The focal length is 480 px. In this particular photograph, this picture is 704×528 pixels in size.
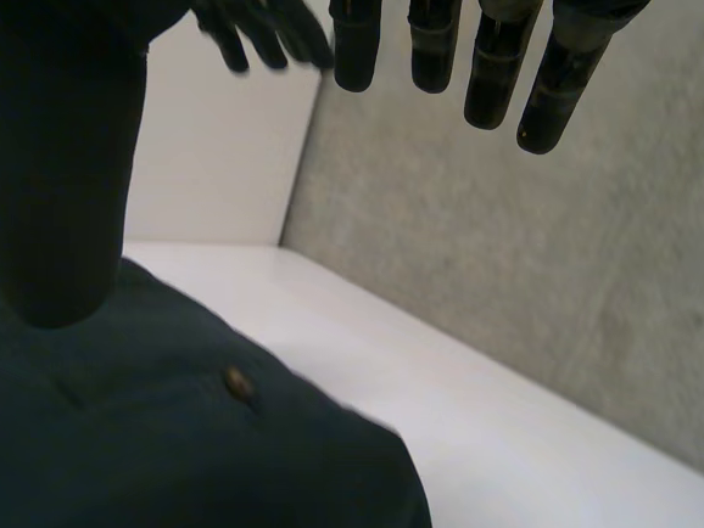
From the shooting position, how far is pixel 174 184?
74.6 centimetres

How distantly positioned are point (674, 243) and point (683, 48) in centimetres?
21.2

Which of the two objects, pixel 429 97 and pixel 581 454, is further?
pixel 429 97

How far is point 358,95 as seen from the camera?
30.96 inches

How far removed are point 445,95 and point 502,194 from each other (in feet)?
0.556

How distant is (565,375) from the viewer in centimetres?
60.1

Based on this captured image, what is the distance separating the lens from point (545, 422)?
47.9cm

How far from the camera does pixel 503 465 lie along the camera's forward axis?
1.279ft

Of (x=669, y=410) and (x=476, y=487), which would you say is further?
(x=669, y=410)

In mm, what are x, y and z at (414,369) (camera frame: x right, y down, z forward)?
(67, 113, 521)

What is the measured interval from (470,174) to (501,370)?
10.57 inches

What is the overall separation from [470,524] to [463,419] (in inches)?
5.03

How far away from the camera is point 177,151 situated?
0.731 meters

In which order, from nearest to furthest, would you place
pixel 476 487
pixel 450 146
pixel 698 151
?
pixel 476 487 → pixel 698 151 → pixel 450 146

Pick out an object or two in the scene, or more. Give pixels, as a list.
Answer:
- shorts (135,456)

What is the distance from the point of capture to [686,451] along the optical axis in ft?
1.728

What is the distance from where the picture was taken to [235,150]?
0.795 metres

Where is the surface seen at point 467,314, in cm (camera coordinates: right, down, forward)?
(16.1, 7.1, 67.9)
